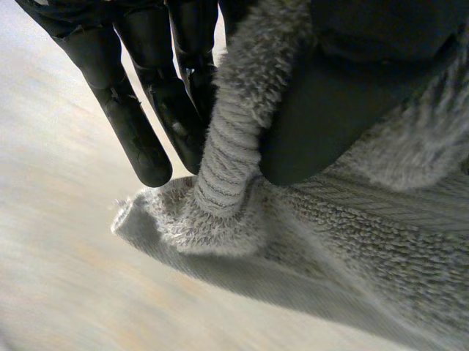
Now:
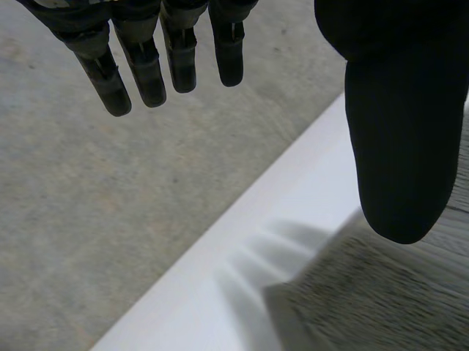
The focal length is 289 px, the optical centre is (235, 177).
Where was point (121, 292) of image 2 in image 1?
out of view
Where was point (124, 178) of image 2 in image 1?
out of view
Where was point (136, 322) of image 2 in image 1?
out of view
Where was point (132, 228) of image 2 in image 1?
out of view
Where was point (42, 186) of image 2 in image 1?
out of view
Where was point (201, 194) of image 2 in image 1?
out of view
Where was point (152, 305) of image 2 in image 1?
out of view
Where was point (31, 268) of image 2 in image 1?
out of view
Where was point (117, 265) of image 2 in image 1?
out of view
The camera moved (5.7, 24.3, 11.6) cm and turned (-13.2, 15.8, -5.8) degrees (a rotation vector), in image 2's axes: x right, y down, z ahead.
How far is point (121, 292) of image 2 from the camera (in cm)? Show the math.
Same point in image 1: out of view, so can't triangulate
Estimated depth: about 45.8 cm
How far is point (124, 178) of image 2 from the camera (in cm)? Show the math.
Same point in image 1: out of view, so can't triangulate
Estimated depth: about 46.1 cm
